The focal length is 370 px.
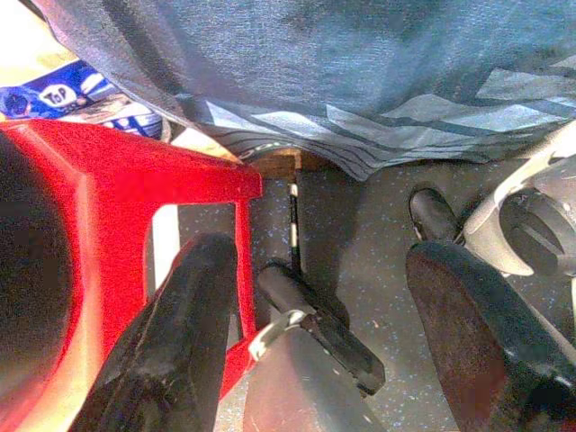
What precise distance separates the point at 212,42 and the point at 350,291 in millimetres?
511

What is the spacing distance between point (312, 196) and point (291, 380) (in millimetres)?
463

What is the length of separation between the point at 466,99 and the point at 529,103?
0.060 meters

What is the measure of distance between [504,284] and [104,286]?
24.1 centimetres

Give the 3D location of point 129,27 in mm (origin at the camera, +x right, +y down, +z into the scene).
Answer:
(-110, -127, 250)

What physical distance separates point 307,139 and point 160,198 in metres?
0.193

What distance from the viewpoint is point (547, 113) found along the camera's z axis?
1.117 ft

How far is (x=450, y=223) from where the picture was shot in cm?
62.2

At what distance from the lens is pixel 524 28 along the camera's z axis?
0.225m

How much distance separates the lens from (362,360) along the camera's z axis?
29.5 centimetres

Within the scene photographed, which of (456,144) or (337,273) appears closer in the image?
(456,144)

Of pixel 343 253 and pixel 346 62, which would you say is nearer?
pixel 346 62

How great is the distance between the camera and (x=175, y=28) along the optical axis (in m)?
0.240

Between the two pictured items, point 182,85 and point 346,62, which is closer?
point 346,62

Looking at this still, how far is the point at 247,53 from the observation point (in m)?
0.255

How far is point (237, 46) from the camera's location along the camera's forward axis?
0.248 m

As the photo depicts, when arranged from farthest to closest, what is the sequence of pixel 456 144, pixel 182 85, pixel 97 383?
pixel 456 144 → pixel 182 85 → pixel 97 383

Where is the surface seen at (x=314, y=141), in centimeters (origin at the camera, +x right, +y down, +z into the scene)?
(3.0, -8.6, 44.3)

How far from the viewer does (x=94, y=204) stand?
9.47 inches

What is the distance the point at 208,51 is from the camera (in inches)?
10.22

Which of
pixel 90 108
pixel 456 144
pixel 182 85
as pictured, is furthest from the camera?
pixel 90 108

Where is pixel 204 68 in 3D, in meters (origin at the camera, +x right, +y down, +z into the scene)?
(-0.066, -0.111, 0.283)

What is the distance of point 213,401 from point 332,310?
0.615m
